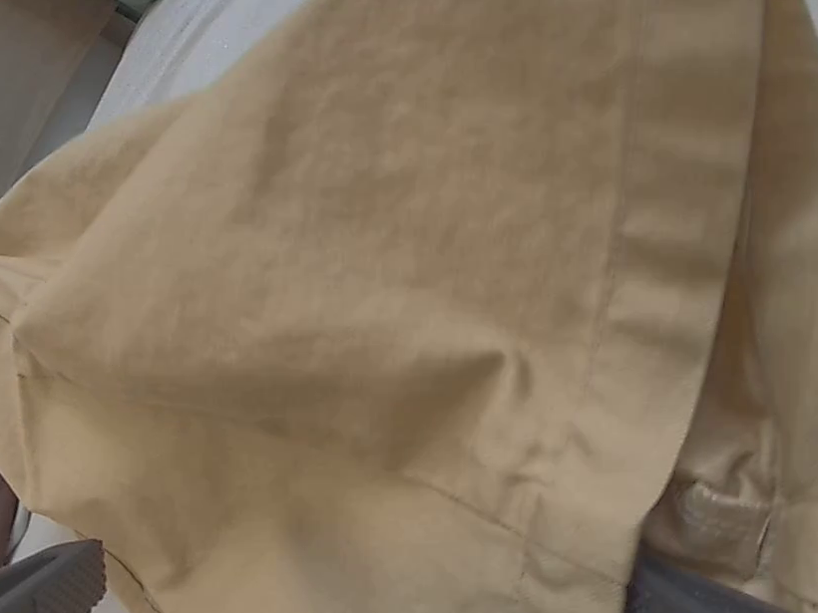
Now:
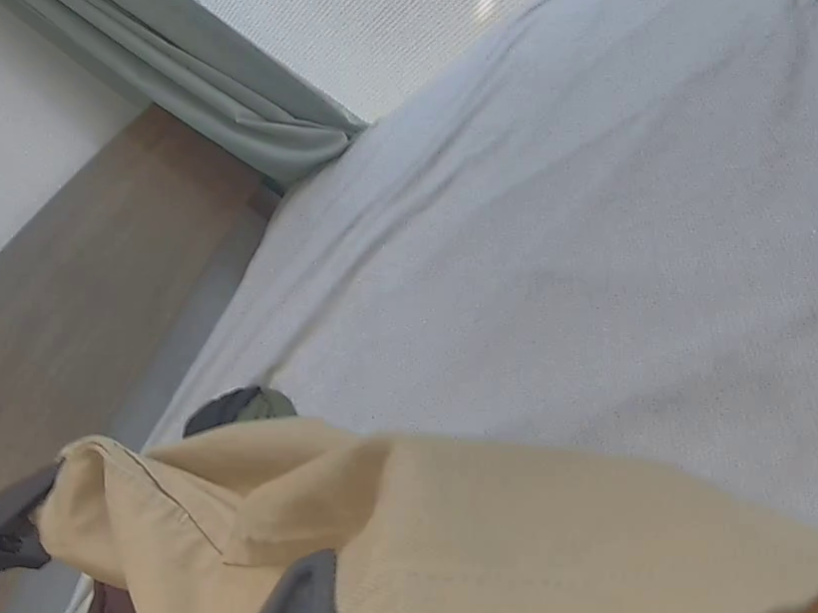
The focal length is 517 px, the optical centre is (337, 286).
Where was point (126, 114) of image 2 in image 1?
out of view
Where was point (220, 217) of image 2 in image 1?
[72, 50]
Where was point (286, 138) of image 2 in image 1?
out of view
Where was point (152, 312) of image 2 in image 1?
[7, 154]
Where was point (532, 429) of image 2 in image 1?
hidden
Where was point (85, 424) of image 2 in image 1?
out of view
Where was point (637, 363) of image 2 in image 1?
hidden
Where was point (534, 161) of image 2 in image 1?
out of view
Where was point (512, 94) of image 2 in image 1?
out of view
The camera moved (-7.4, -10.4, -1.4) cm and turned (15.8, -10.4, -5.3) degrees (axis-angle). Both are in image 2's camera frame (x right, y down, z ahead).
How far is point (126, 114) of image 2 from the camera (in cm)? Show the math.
In image 1: out of view, so can't triangulate
Estimated depth ≈ 136.1 cm
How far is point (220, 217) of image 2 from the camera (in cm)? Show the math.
In image 1: (72, 50)
Lens distortion: too large to triangulate
Estimated depth ≈ 136.9 cm
